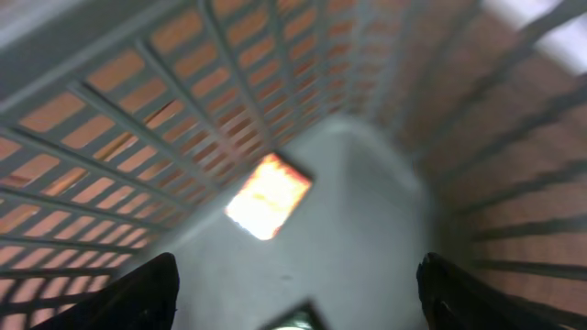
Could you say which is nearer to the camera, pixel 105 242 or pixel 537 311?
pixel 537 311

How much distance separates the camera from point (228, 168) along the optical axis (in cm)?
30.3

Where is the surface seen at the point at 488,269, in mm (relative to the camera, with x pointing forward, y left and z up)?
(256, -168, -91)

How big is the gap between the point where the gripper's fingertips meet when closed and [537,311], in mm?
199

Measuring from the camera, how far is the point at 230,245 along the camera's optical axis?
33.1cm

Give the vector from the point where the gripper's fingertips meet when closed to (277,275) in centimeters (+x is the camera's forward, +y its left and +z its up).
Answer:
(22.5, 1.8, -8.4)

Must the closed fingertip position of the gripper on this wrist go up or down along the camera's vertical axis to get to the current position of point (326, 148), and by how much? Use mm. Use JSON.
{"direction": "up", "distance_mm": 54}

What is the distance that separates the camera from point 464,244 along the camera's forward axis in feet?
0.94

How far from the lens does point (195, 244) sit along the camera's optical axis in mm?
331

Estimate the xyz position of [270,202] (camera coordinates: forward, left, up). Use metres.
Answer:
(0.323, 0.027, -0.039)

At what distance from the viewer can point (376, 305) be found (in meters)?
0.31

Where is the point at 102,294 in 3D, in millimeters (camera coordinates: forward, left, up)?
(66, 43, -29)

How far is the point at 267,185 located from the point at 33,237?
0.20 m

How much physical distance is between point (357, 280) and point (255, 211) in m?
0.13

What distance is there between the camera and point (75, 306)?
0.06 meters

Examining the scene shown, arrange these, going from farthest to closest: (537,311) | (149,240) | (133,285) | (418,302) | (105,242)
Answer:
(149,240), (418,302), (105,242), (537,311), (133,285)

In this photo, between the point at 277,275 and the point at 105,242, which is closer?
the point at 105,242

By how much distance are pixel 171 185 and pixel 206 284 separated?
125 millimetres

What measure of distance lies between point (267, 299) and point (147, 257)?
0.14m

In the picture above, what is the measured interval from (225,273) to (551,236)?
0.933 feet

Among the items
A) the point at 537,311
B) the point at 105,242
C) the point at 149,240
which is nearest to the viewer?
the point at 537,311

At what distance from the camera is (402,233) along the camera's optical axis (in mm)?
328

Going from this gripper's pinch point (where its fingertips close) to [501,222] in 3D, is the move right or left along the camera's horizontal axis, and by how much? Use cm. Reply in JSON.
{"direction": "right", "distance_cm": 16.3}

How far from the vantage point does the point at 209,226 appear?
33.6 centimetres

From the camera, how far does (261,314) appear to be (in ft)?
1.01

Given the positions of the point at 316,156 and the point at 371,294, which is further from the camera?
the point at 316,156

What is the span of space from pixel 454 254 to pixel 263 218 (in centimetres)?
19.8
